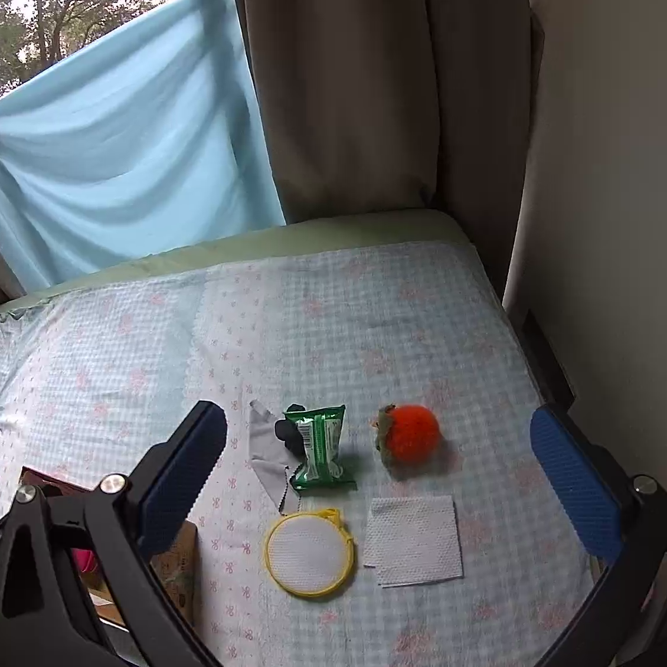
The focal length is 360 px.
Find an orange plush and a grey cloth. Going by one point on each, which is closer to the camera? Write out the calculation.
Orange plush: at (409, 431), depth ≈ 40.2 cm
Grey cloth: at (271, 460), depth ≈ 44.3 cm
Depths: 40.2 < 44.3
Closer: orange plush
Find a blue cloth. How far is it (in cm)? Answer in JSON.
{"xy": [133, 149], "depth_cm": 78.9}
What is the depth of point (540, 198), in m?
0.676
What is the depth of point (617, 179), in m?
0.428
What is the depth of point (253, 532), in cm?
37.4
